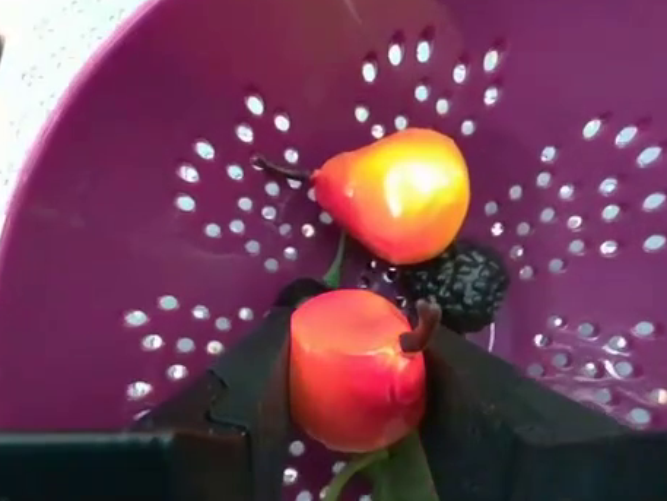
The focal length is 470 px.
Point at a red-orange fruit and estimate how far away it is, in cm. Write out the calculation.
Pixel: (355, 368)
Endpoints: (358, 289), (358, 452)
Size in the image = 452 - 289 = 163 px
Physical size: about 3.1 cm
Depth = focal length * physical size / size in the image = 470 * 3.1 / 163 = 8.9 cm
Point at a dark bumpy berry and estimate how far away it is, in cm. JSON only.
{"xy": [460, 285], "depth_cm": 11.4}
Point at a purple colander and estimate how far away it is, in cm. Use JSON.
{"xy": [98, 273], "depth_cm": 9.0}
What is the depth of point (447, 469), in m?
0.081
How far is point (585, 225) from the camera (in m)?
0.107
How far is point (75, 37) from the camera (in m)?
0.296
